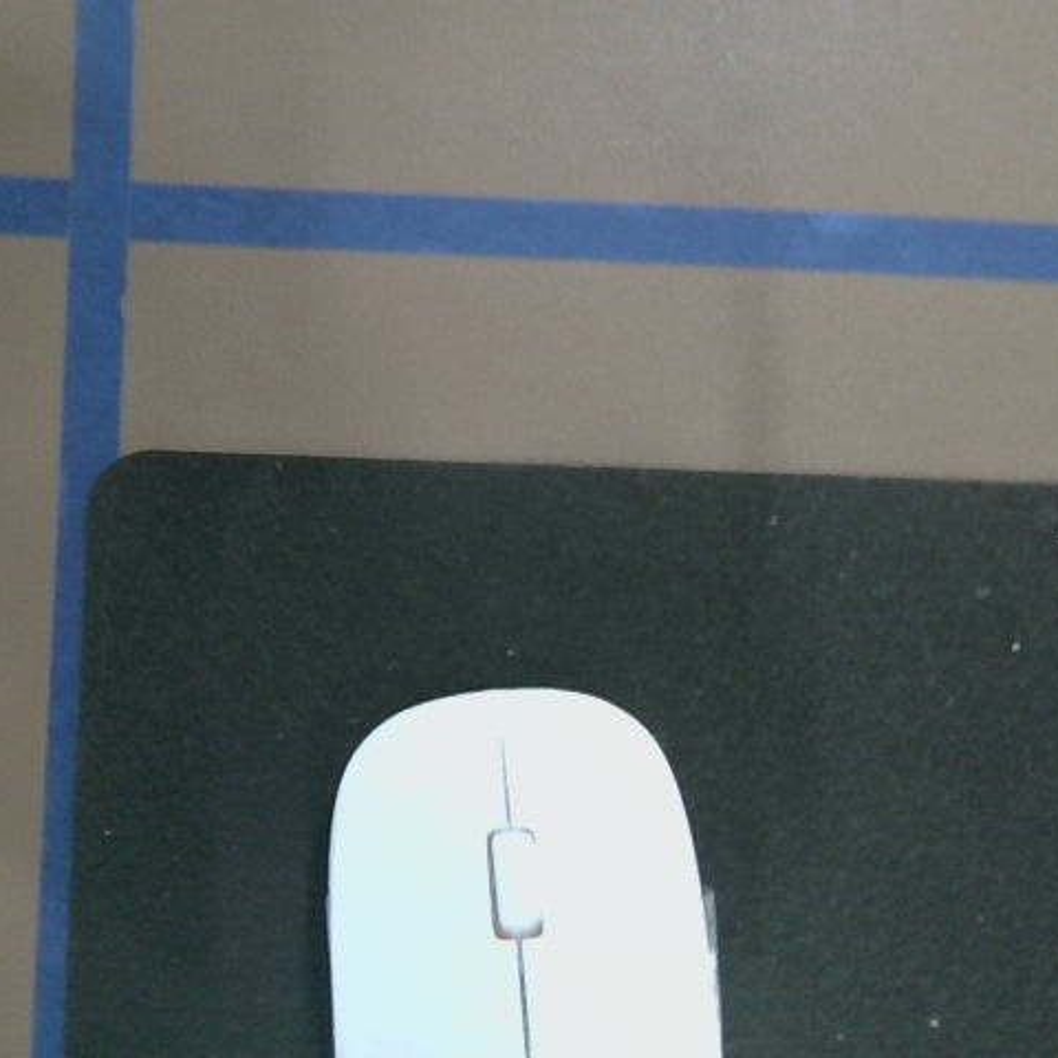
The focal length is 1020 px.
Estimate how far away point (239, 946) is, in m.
0.181
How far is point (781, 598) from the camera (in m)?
0.182
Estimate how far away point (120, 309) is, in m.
0.180
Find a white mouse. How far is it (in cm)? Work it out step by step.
Location: (514, 909)
Endpoints: (329, 873), (697, 873)
Size in the image = 697 - 329 = 368 px
True size ≈ 5.9 cm
Distance = focal length * true size / size in the image = 1020 * 5.9 / 368 = 16.4 cm
